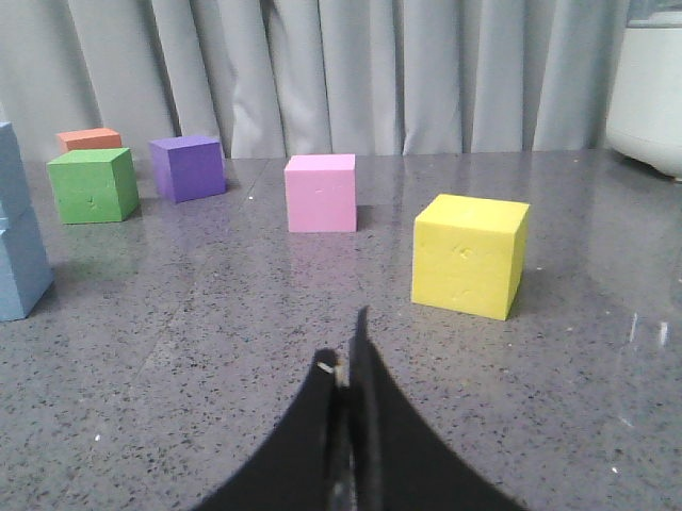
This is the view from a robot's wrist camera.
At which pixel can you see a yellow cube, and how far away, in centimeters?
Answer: [470, 257], 32.4 cm
